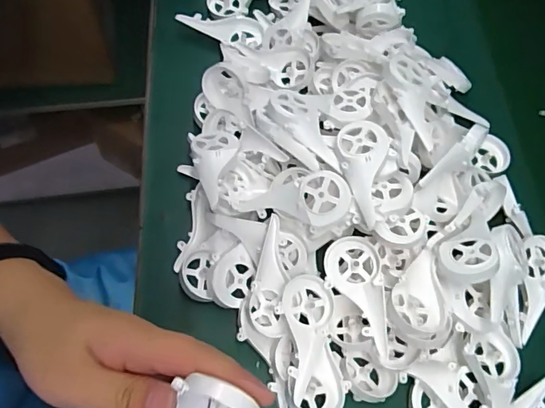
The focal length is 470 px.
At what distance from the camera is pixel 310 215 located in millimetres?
374

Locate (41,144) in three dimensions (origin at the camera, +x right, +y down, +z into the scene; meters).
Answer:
(-0.514, -0.132, 1.043)

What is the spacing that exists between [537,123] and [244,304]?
15.31 inches

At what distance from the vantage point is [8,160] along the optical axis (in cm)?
106.6

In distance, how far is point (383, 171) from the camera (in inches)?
15.38

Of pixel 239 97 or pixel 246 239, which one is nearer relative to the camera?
pixel 246 239

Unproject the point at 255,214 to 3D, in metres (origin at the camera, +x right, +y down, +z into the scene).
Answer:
(-0.015, 0.009, 0.404)

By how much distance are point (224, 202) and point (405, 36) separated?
0.893 ft

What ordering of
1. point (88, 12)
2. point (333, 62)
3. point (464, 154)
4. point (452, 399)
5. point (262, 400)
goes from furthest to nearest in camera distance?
1. point (88, 12)
2. point (333, 62)
3. point (464, 154)
4. point (452, 399)
5. point (262, 400)

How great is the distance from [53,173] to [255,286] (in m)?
0.929

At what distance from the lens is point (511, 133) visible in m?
0.478

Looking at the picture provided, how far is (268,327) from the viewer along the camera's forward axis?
382mm

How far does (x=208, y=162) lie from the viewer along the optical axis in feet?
1.327

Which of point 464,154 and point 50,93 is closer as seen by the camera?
point 464,154

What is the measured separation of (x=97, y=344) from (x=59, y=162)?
39.69 inches

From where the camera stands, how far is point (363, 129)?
0.398 metres

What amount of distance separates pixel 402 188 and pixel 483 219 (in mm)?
84

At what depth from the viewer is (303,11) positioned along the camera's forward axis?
504 mm

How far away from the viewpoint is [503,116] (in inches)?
18.97

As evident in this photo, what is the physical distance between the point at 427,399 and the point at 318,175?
0.665 ft

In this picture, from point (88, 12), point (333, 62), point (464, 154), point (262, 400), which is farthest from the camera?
point (88, 12)

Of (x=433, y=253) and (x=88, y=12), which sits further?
(x=88, y=12)

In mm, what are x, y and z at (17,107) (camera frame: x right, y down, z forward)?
(-416, -156, 765)
